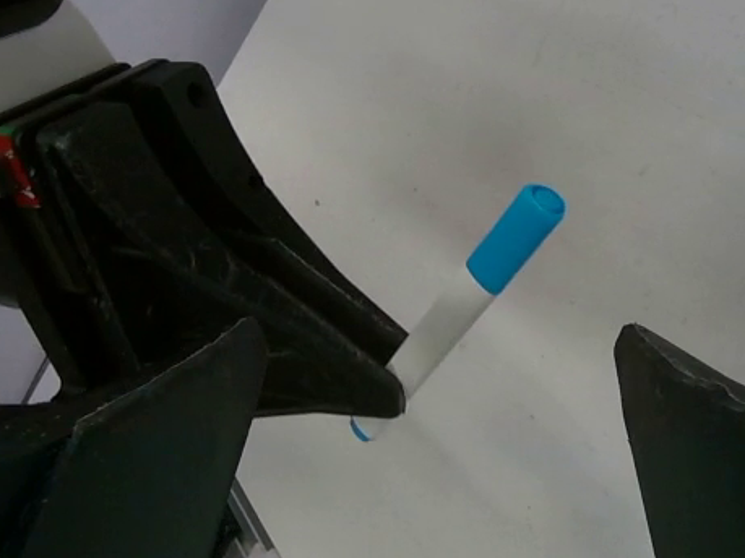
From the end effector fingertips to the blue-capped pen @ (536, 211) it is 3.8 cm.
